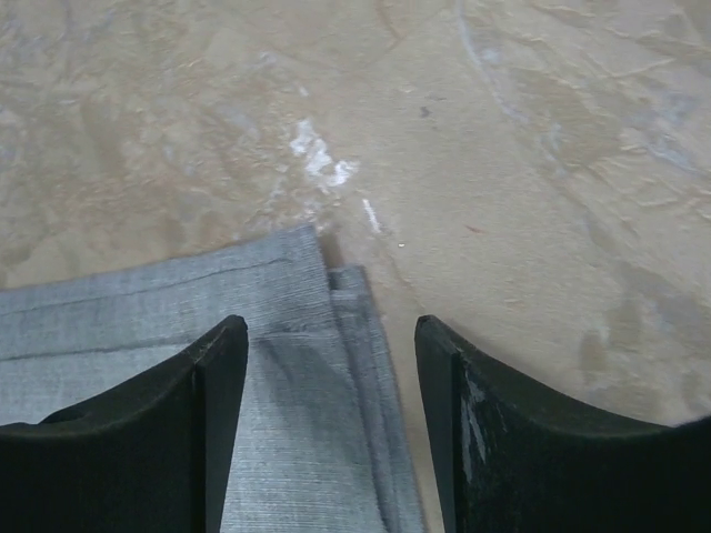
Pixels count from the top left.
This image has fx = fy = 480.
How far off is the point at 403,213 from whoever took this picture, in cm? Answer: 16.4 cm
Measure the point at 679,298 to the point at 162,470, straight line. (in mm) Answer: 144 mm
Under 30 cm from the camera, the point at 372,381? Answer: yes
